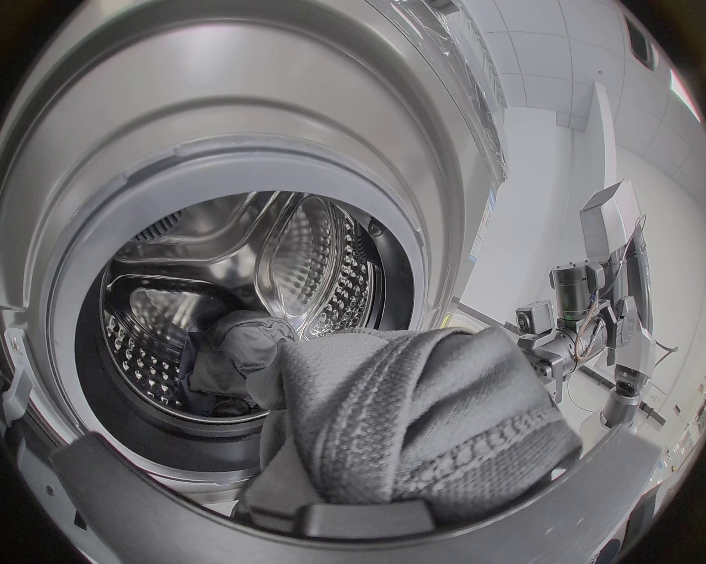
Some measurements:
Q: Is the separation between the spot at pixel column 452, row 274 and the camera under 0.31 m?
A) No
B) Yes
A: B
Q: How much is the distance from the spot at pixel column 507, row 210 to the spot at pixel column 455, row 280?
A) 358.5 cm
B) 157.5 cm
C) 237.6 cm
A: C
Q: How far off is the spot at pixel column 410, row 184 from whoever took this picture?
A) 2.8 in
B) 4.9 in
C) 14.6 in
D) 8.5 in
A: B
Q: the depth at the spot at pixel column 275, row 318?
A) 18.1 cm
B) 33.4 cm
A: B
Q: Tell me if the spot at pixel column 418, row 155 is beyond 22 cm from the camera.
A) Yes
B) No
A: B
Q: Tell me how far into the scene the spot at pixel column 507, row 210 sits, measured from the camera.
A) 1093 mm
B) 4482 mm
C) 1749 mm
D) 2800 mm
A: C
